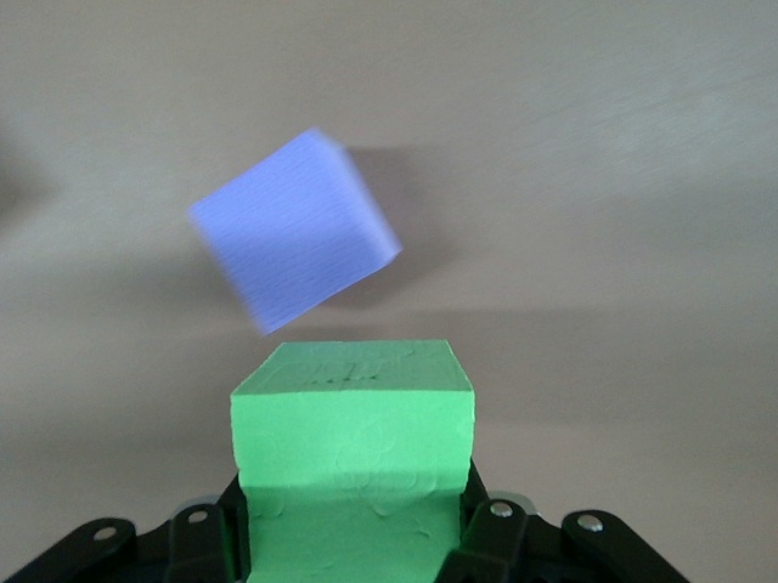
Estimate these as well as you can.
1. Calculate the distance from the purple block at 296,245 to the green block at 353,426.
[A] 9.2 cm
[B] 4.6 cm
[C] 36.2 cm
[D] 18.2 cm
[A] 9.2 cm
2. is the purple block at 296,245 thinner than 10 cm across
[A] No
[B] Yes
[B] Yes
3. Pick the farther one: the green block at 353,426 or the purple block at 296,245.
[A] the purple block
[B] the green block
[A] the purple block
